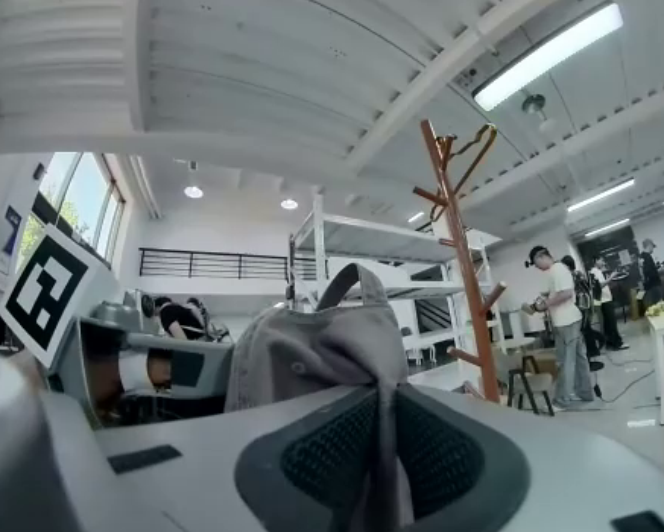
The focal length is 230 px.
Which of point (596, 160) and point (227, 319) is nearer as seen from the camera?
point (596, 160)

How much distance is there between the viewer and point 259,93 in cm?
164.4

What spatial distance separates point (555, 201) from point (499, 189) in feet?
5.801

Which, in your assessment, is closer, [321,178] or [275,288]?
[321,178]

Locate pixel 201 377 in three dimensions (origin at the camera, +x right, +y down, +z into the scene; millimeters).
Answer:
(-78, 62, 122)

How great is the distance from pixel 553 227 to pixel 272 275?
25.025ft

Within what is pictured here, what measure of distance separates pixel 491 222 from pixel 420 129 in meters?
2.791

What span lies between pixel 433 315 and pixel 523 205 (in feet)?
8.807

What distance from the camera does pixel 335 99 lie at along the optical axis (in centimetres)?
172.6

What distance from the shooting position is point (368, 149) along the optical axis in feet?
6.720

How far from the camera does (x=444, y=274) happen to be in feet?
8.810

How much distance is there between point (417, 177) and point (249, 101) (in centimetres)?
206.4

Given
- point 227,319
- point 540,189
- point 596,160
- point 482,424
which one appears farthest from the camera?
point 227,319

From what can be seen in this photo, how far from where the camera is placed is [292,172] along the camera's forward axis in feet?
7.529

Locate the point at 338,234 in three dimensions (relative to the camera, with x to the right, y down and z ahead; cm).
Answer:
(4.0, -22.7, 168.0)

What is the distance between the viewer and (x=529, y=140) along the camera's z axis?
1.823m

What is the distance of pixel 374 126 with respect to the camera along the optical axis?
1921mm

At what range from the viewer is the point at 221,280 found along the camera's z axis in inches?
263.42

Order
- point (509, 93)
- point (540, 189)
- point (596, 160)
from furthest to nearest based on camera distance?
point (540, 189) > point (596, 160) > point (509, 93)

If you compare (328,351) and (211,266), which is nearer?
(328,351)

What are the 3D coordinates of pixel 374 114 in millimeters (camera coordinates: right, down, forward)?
(323, -1379, 1855)

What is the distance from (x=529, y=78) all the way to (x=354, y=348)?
1957 mm

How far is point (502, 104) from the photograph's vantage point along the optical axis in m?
1.488
